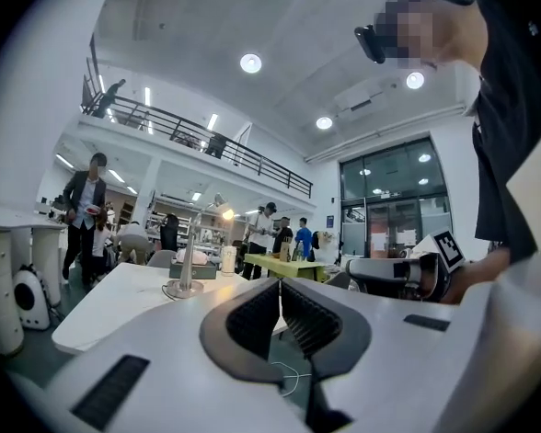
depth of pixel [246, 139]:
14 ft.
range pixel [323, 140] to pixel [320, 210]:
10 ft.
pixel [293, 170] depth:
17 ft.
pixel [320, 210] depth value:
17 ft.
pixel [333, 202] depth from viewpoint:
16 ft.
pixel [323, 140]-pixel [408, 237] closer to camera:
Pixel [408, 237].
